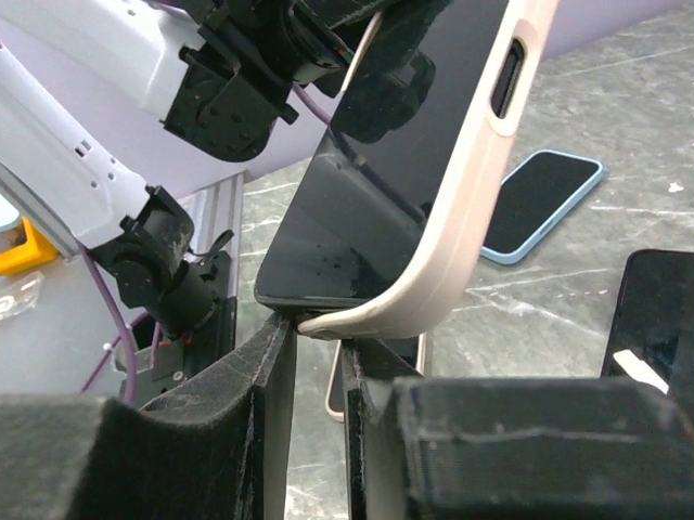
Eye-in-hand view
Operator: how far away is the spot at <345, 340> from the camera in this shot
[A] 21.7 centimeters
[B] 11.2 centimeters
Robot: B
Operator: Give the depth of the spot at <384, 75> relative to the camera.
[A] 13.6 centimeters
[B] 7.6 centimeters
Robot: A
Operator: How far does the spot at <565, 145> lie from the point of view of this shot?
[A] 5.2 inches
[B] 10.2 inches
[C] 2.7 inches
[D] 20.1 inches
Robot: D
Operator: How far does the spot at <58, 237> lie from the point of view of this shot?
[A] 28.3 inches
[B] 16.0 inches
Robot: A
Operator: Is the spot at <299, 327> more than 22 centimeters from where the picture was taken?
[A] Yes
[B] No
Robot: B
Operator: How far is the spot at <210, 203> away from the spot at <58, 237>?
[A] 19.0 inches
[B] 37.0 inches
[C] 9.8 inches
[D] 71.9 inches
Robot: C
